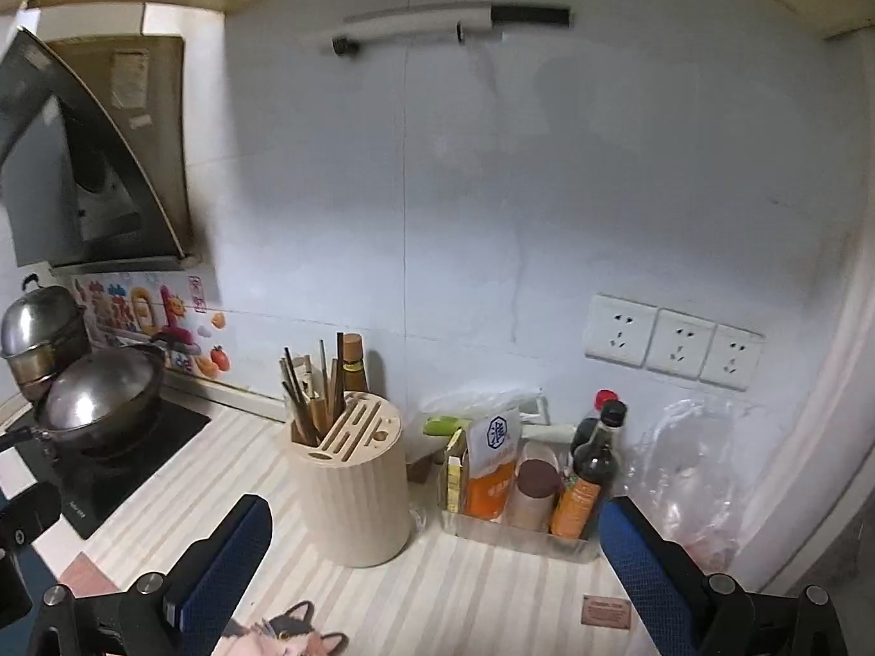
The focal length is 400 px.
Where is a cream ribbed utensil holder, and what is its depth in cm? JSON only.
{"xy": [349, 483], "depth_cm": 42.4}
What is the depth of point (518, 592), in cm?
48.4
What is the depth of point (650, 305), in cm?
46.0
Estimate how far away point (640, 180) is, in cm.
38.5
